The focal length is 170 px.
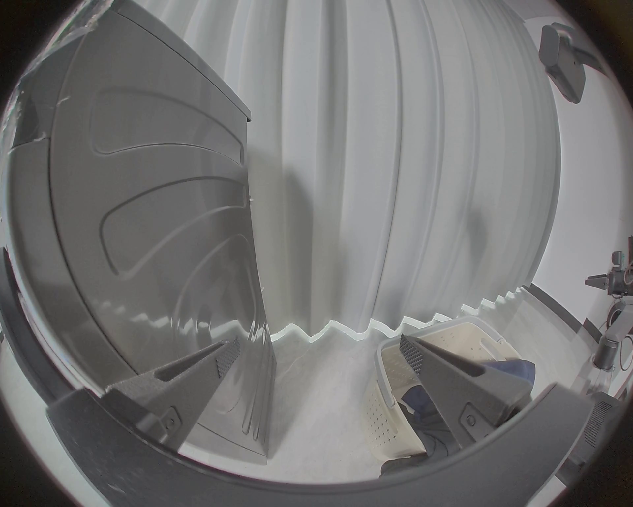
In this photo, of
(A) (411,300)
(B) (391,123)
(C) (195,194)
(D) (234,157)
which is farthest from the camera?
(A) (411,300)

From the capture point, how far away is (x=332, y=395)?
0.51 meters

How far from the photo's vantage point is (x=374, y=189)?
0.53 meters

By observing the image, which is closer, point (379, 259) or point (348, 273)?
point (379, 259)

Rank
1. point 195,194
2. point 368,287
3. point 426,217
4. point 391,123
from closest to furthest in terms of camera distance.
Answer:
point 195,194, point 391,123, point 426,217, point 368,287

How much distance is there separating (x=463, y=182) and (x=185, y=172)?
2.790 ft

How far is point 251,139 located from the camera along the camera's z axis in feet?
1.36

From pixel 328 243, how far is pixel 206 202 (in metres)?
0.45

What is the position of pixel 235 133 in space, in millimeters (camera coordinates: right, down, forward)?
(-147, -221, 258)

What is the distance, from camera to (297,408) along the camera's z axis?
0.47 m

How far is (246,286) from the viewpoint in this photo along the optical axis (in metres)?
0.34

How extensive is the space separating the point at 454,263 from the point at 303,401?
3.035 feet

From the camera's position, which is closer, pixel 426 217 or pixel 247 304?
pixel 247 304

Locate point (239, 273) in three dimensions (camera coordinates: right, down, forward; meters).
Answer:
(-0.147, 0.038, 0.310)

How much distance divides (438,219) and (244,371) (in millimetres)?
841

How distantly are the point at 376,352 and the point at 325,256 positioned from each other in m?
0.36

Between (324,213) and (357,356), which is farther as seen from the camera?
(357,356)

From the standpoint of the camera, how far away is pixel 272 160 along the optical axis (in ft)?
1.61

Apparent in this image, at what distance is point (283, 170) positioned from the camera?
52.7 centimetres

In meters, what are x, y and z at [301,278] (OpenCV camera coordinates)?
(-0.053, 0.093, 0.638)

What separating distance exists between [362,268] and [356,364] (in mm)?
409

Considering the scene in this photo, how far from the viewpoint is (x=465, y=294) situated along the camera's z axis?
0.74m

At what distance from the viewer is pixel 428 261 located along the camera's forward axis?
2.319ft
